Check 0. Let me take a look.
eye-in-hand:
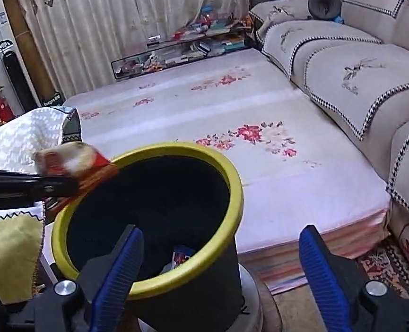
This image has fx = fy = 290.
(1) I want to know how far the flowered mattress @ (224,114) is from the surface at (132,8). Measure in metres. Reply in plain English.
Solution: Best guess: 1.85 m.
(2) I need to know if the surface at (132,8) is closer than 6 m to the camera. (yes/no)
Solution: yes
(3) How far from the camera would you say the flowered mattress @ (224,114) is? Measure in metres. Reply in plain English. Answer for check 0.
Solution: That's 1.50 m.
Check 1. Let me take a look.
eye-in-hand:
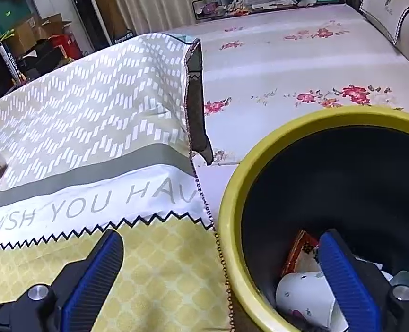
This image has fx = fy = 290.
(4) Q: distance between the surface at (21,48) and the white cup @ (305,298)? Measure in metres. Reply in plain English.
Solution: They're about 2.25 m apart.
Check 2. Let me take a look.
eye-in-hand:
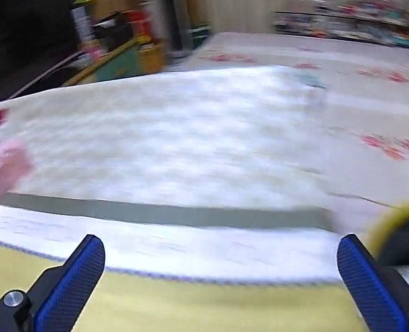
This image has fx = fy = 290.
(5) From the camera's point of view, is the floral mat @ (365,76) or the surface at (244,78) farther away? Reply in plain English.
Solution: The floral mat @ (365,76) is deeper.
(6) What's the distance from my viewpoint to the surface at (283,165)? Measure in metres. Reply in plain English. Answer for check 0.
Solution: It's roughly 1.06 m from the lens.
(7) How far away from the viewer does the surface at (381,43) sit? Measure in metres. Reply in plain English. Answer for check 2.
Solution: Close to 1.86 m.
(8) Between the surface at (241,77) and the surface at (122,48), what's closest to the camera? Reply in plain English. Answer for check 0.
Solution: The surface at (241,77), by the look of it.
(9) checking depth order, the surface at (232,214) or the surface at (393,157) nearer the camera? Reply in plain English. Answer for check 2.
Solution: The surface at (232,214), I think.
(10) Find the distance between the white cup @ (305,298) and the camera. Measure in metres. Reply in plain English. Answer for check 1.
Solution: That's 0.28 m.
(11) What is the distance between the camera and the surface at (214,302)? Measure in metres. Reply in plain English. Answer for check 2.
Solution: I'd estimate 0.18 m.
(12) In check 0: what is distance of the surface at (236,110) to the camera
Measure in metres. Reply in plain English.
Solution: It's 1.51 m away.
